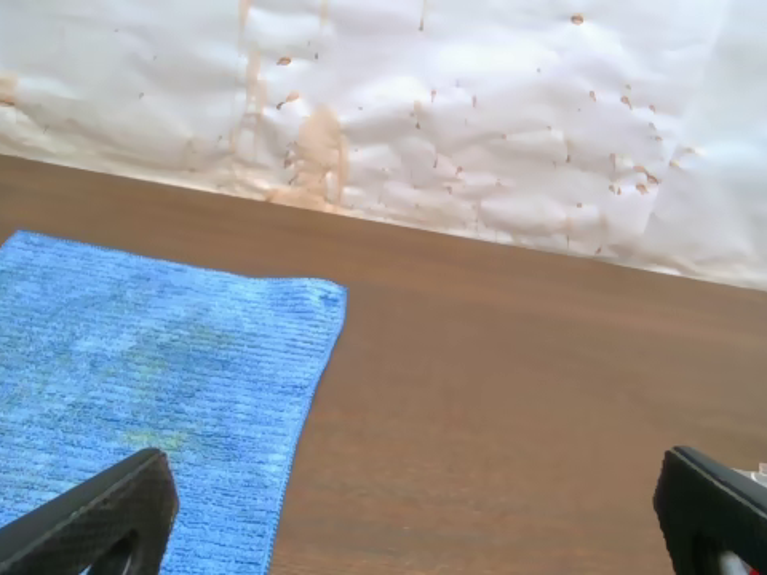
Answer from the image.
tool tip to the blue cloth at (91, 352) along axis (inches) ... 8.2
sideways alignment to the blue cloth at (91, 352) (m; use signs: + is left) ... 0.224
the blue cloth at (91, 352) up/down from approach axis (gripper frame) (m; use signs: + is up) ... -0.120
